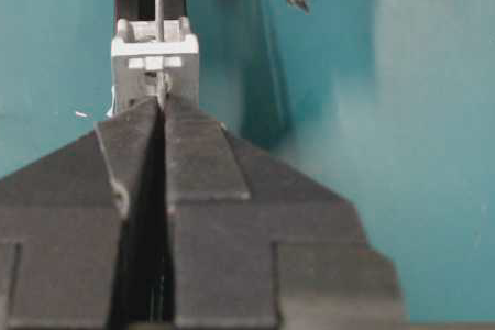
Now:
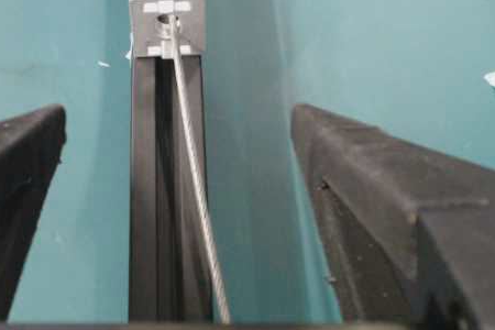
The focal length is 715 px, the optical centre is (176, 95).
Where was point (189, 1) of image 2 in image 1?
[181, 56]
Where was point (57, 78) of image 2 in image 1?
[28, 131]
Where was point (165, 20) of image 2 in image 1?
[153, 75]
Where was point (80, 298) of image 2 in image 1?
out of view
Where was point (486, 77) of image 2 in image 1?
out of view
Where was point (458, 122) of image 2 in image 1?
[474, 182]
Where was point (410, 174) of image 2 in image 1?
on the gripper
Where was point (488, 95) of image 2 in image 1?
out of view
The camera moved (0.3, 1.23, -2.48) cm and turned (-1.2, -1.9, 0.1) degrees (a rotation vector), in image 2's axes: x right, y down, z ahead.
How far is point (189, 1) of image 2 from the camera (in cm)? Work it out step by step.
In image 1: (181, 56)
Lens distortion: small
With the camera's turn undone = (181, 56) rotated by (1.2, 1.9, -0.1) degrees = (205, 41)
Shift in y = 41 − 1 = 40 px
Pixels from centre = 41 − 95 = -54 px
Depth = (focal length × move down − pixels from centre × move ahead) / shift = (715 × 1.23 − (-54) × (-2.48)) / 40 = (879.45 − 133.92) / 40 = 745.53 / 40 = 18.6 cm
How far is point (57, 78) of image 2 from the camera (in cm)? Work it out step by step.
In image 1: (28, 131)
Lens distortion: small
With the camera's turn undone = (28, 131) rotated by (1.2, 1.9, -0.1) degrees = (53, 116)
Shift in y = 116 − 78 = 38 px
Pixels from centre = 116 − 95 = 21 px
Depth = (focal length × move down − pixels from centre × move ahead) / shift = (715 × 1.23 − 21 × (-2.48)) / 38 = (879.45 − (-52.08)) / 38 = 931.53 / 38 = 24.5 cm
